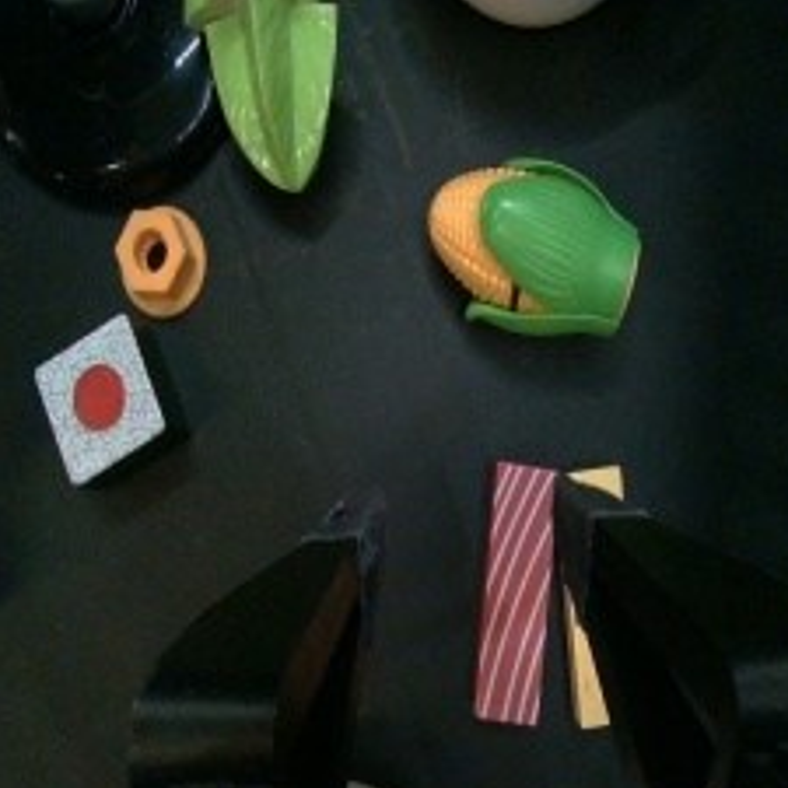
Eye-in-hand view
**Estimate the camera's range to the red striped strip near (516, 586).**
Approximately 213 millimeters.

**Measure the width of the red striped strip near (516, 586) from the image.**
Approximately 25 millimeters.

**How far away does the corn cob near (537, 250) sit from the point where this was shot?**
Approximately 193 millimeters.

